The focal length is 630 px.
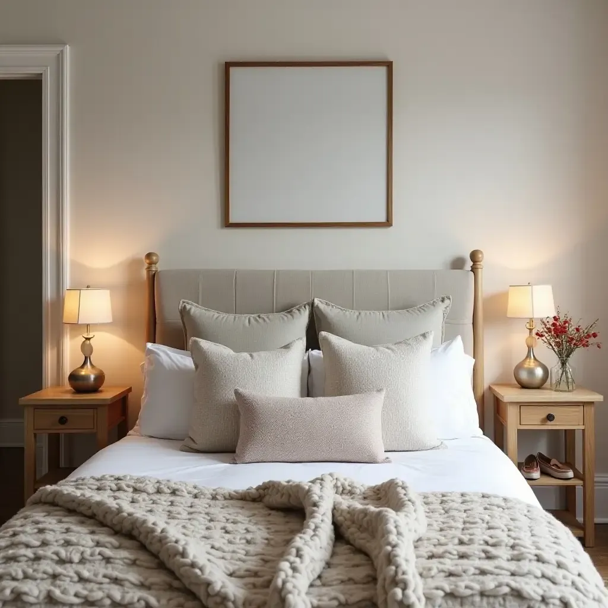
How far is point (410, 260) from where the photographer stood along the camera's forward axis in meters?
3.21

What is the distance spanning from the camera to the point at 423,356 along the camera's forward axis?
2.47m

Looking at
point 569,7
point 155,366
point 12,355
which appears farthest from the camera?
point 12,355

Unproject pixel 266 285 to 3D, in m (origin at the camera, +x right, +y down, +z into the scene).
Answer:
(-0.18, -0.09, 3.07)

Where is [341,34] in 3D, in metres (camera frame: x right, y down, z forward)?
(0.19, -1.37, 3.18)

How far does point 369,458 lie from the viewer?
2178 millimetres

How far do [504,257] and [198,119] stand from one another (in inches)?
68.0

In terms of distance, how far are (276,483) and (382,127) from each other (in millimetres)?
2116

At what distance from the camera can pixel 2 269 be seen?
473 centimetres

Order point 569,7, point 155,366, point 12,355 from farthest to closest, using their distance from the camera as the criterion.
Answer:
1. point 12,355
2. point 569,7
3. point 155,366

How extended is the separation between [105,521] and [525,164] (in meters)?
2.65

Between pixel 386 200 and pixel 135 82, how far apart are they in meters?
1.43

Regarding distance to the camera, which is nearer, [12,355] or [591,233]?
[591,233]

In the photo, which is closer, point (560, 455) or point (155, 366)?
point (155, 366)

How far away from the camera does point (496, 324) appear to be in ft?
10.6

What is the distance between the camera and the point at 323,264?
3.22 m

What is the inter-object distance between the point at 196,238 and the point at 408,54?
56.4 inches

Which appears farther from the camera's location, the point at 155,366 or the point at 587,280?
the point at 587,280

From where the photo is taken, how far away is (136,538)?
1.39 meters

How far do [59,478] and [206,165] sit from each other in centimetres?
172

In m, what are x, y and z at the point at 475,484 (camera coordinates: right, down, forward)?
(0.53, 0.56, 1.93)

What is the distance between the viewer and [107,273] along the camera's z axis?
10.7 ft

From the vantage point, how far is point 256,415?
2.20m
